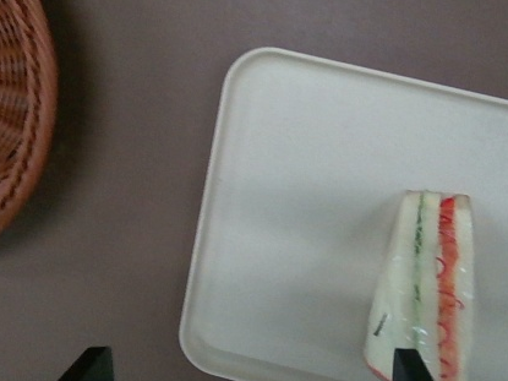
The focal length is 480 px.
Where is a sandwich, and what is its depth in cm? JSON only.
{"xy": [426, 282], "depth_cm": 31.3}
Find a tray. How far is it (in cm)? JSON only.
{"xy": [301, 208], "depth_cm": 36.7}
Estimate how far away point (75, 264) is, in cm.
39.9
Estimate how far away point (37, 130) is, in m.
0.317
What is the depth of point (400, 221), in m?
0.340
